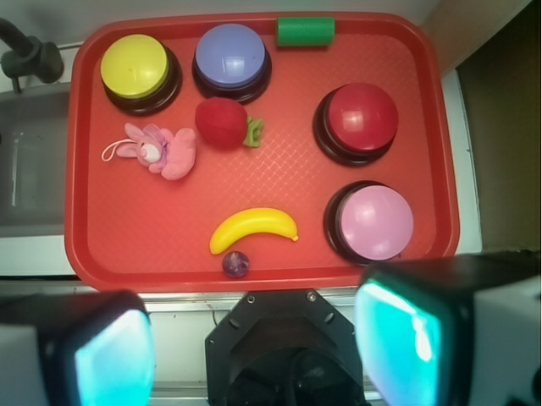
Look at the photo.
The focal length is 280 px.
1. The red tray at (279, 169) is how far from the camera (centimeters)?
29.9 cm
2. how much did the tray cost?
I can't tell the tray's price from a photo.
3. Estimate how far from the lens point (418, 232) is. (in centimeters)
29.9 cm
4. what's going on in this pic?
A gripper is over a red tray holding colorful push buttons and a few small toys, with part of a sink and faucet at the left.
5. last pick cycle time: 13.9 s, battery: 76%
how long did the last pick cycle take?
The last pick cycle took 13.9 s.
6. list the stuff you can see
A red tray with four dome buttons (yellow, blue, red and pink), a green cylinder, a red toy fruit or vegetable, a pink plush toy, a yellow banana and a small dark purple round object.
